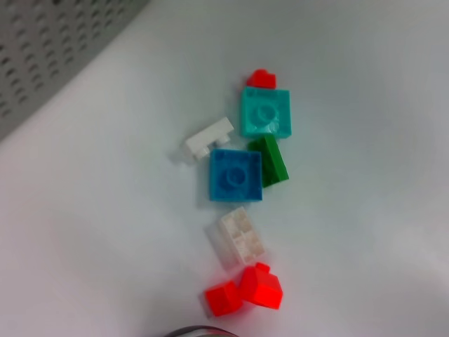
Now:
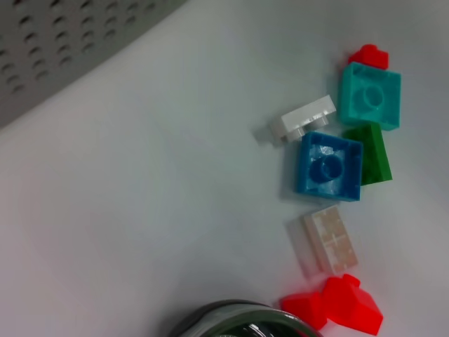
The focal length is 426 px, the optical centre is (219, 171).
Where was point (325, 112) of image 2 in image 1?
[226, 131]
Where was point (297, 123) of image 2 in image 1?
[202, 143]
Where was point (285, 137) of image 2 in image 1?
[194, 156]
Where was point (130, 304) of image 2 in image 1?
[74, 312]
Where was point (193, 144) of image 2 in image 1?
[115, 172]
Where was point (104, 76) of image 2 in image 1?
[32, 126]
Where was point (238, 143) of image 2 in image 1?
[155, 166]
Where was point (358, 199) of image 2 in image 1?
[261, 199]
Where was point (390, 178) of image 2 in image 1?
[287, 178]
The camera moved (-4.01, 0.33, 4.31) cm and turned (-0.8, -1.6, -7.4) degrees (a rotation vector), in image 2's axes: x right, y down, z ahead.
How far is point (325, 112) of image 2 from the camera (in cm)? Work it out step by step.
Match in image 1: (226, 131)
Lens distortion: small
Corrected for the turn = (226, 131) rotated by (0.8, 1.6, 7.4) degrees = (243, 127)
Disparity in x = 243 - 325 = -82 px
Pixels from centre = 243 - 219 = 24 px
Depth = (focal length * move right - pixels from centre * move ahead) / disparity = (426 * (-4.01) - 24 * 4.31) / (-82) = (-1708.26 - 103.44) / (-82) = -1811.7 / (-82) = 22.1 cm
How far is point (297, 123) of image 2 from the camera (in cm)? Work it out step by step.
Match in image 1: (202, 143)
Lens distortion: small
Corrected for the turn = (202, 143) rotated by (0.8, 1.6, 7.4) degrees = (218, 136)
Disparity in x = 218 - 297 = -79 px
Pixels from centre = 218 - 219 = -1 px
Depth = (focal length * move right - pixels from centre * move ahead) / disparity = (426 * (-4.01) - (-1) * 4.31) / (-79) = (-1708.26 - (-4.31)) / (-79) = -1703.95 / (-79) = 21.6 cm
